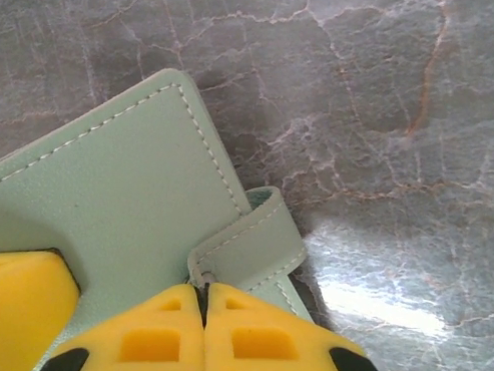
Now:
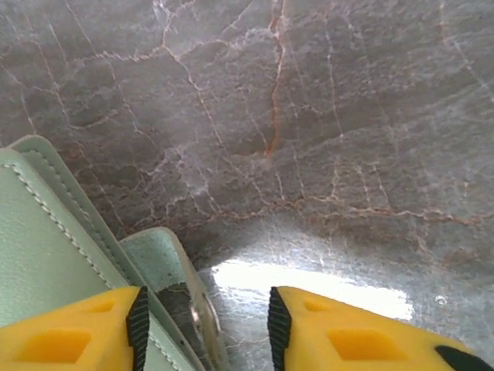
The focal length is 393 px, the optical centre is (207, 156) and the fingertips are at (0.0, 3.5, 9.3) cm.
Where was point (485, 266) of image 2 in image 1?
out of view
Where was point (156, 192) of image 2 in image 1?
[274, 163]
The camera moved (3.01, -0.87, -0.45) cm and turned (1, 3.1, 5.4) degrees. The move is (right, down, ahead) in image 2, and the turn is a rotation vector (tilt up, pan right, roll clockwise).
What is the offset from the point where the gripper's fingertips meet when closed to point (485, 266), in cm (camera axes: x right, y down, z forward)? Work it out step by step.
In image 1: out of view, so can't triangulate
Depth by eye ~ 10.0 cm
Right of the camera = (x - centre x) * depth / focal length = (485 - 207) * 10.0 / 393 = 7.1 cm
Down from the camera = (y - centre y) * depth / focal length = (266 - 156) * 10.0 / 393 = 2.8 cm
Offset = (right, down, depth) - fingertips = (7.1, 2.8, 10.0) - (0.0, 3.5, 9.3) = (7.1, -0.7, 0.7) cm
Between the fingers? no
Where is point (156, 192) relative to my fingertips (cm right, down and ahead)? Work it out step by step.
In image 1: (274, 163)
Lens distortion: small
With the camera's turn undone = (274, 163) rotated by (-1, -3.1, -5.4) degrees = (253, 164)
Disparity in x = 253 - 156 = 97 px
Pixels from centre = 253 - 207 = 46 px
Depth = (focal length * move right - pixels from centre * move ahead) / disparity = (393 * 3.01 - 46 * (-0.45)) / 97 = (1182.93 - (-20.7)) / 97 = 1203.63 / 97 = 12.4 cm
Right of the camera = (x - centre x) * depth / focal length = (156 - 207) * 12.4 / 393 = -1.6 cm
Down from the camera = (y - centre y) * depth / focal length = (192 - 156) * 12.4 / 393 = 1.1 cm
Offset = (right, down, depth) - fingertips = (-1.6, 1.1, 12.4) - (0.0, 3.5, 9.3) = (-1.6, -2.4, 3.1) cm
Between the fingers? no
